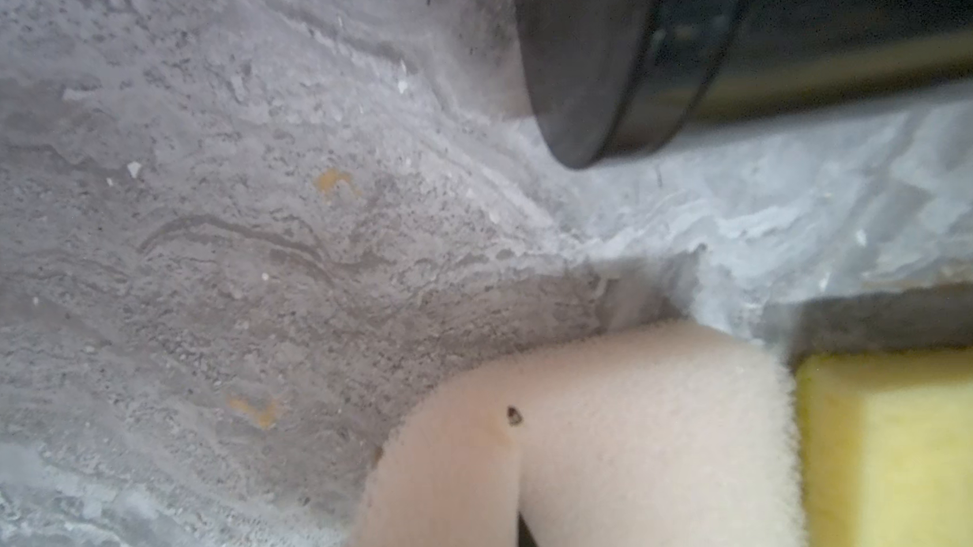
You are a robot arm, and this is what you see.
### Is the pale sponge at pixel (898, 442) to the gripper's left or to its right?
In this image, the pale sponge at pixel (898, 442) sits on the gripper's right.

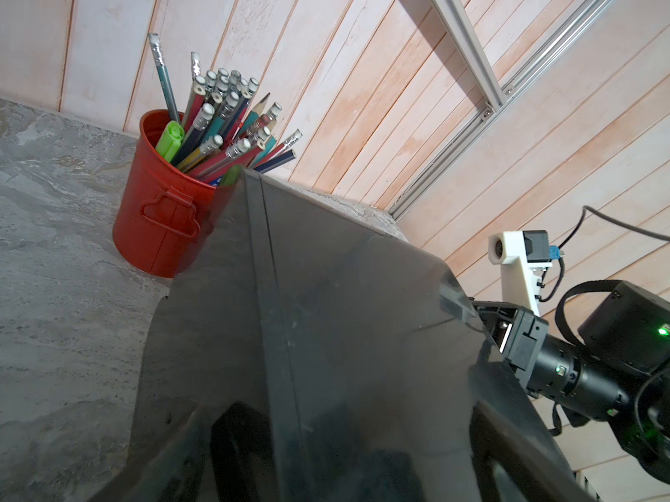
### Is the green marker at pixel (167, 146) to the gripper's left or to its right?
In this image, the green marker at pixel (167, 146) sits on the gripper's left.

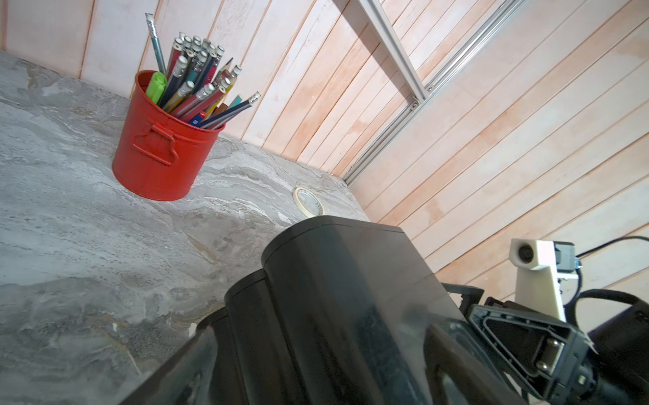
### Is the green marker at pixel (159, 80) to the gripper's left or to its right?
In this image, the green marker at pixel (159, 80) sits on the gripper's left.

